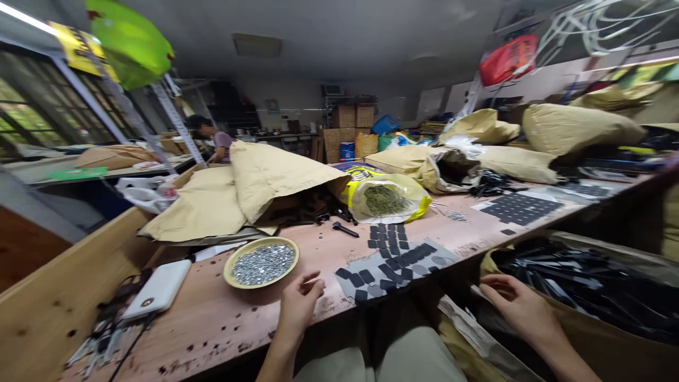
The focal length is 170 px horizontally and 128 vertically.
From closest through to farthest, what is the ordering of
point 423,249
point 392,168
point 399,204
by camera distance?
1. point 423,249
2. point 399,204
3. point 392,168

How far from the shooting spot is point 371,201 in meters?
0.76

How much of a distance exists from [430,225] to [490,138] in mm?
1195

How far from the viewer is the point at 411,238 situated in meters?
0.53

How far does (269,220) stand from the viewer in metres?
0.62

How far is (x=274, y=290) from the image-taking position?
0.38 m

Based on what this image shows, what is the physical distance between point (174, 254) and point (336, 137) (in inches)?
104.36

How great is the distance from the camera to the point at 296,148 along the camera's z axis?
4.29 meters

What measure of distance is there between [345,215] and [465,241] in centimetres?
39.4

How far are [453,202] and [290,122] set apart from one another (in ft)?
13.94

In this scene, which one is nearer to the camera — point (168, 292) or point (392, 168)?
point (168, 292)

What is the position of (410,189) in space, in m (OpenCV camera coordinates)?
(0.320, 0.000, 0.678)

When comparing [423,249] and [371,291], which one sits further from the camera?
[423,249]

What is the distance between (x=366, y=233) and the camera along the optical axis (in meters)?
0.57

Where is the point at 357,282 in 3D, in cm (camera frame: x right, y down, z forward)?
(6.2, 29.3, 39.3)

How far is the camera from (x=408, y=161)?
2.863ft

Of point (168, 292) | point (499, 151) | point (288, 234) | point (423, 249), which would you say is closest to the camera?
point (168, 292)

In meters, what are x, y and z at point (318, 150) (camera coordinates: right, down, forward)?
(-0.238, -0.899, 2.960)

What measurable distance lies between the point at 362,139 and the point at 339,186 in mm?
2203

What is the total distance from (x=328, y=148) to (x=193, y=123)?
1.84m

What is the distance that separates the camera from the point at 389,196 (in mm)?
807

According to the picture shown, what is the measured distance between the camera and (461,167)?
963 mm

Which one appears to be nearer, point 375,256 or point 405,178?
point 375,256
